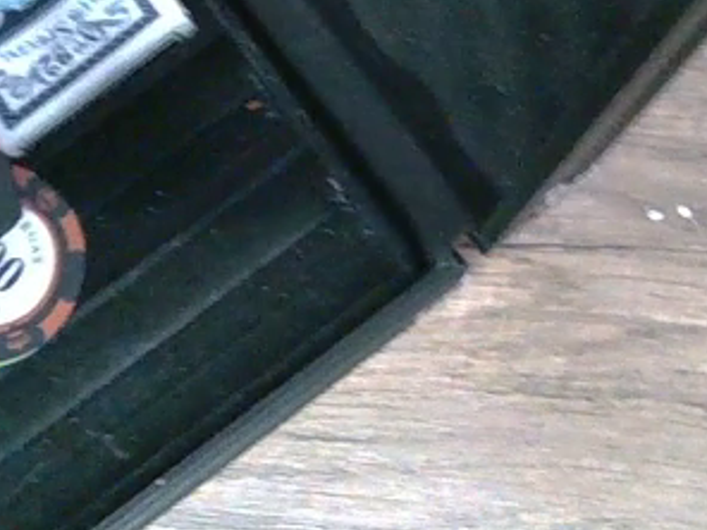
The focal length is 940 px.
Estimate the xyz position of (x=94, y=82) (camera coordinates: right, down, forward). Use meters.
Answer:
(-0.072, -0.051, 0.256)

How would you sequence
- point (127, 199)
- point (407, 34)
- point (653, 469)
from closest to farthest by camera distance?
point (407, 34)
point (653, 469)
point (127, 199)

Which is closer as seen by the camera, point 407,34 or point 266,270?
point 407,34

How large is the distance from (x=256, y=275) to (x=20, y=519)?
91 mm

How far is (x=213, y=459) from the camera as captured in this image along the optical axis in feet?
0.762

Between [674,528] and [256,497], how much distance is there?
0.109m

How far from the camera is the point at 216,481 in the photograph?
0.264 m

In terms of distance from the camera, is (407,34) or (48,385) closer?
(407,34)

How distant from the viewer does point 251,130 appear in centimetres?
27.0

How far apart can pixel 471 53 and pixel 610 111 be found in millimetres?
51

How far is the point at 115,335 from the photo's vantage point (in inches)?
10.37

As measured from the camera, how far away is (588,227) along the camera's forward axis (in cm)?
25.9

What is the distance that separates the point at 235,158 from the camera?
26.9 cm

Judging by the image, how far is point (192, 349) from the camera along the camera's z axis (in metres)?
0.264

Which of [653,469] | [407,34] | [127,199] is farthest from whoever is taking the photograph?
[127,199]

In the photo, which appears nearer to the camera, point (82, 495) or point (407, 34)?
point (407, 34)

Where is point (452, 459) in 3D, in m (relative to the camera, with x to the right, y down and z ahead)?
(0.026, 0.051, 0.257)

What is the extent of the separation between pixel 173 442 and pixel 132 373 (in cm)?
3.0

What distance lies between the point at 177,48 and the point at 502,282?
0.369 ft

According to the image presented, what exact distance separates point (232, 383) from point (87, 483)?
0.047m

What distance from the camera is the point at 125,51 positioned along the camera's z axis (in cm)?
25.6

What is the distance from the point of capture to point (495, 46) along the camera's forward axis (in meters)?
0.199

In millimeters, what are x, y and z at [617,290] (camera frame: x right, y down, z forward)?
(72, 6, 256)
